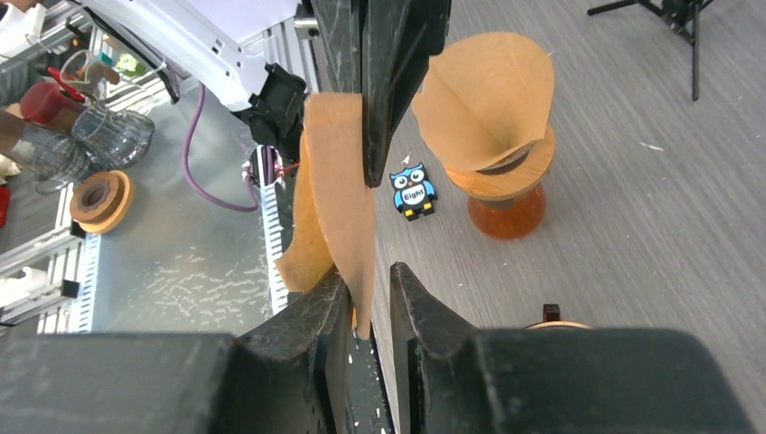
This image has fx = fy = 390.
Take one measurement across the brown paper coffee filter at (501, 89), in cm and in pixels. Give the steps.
True size ~ 10.0 cm
Opposite edges: (420, 130), (551, 64)
Size in the image = sqrt((551 - 420)**2 + (130 - 64)**2) = 147 px
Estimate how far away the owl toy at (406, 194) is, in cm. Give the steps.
True size ~ 5.2 cm
Opposite edges: (393, 200), (431, 186)
Size in the image = sqrt((431 - 393)**2 + (200 - 186)**2) = 40 px
Depth = focal length * true size / size in the image = 390 * 5.2 / 40 = 50.7 cm
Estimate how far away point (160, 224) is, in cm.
66.3
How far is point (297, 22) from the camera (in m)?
0.20
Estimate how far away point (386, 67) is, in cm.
15.2
